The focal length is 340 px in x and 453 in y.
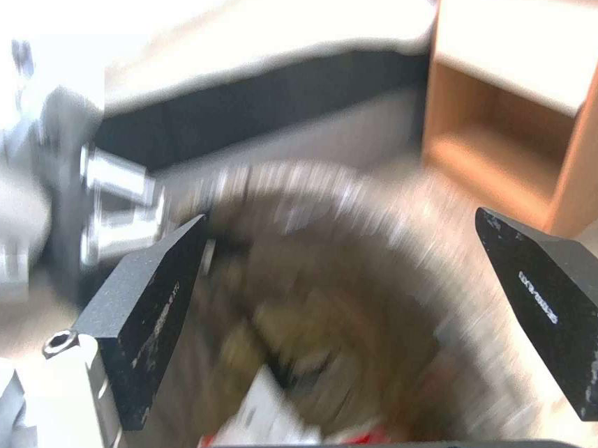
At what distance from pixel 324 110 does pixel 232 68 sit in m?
0.268

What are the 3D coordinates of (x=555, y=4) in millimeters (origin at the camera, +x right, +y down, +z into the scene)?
(457, -295, 573)

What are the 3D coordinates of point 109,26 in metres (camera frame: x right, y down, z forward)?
(-0.303, -0.239, 0.549)

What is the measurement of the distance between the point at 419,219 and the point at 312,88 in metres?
0.395

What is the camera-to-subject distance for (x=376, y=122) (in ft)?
3.259

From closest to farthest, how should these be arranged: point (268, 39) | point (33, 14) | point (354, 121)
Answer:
point (33, 14) → point (268, 39) → point (354, 121)

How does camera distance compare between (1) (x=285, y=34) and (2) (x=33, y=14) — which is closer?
(2) (x=33, y=14)

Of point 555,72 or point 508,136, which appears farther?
point 508,136

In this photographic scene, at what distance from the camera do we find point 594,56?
21.25 inches

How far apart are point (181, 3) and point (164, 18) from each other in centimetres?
3.5

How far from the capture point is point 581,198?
71.4 centimetres

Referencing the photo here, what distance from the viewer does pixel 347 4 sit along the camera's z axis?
29.52 inches

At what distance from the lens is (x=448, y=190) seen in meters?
0.986

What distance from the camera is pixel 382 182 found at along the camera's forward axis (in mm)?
1056

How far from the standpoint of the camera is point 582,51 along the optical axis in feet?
1.811

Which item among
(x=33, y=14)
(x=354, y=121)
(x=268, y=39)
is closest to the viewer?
(x=33, y=14)

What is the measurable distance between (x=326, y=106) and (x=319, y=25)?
0.546ft

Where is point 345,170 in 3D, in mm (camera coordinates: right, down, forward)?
(140, -120, 1002)

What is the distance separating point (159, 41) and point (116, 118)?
17.2 cm

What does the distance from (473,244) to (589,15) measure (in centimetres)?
43.3

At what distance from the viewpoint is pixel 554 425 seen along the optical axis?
0.519m

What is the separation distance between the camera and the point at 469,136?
1020 millimetres

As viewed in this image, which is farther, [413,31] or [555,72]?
[413,31]
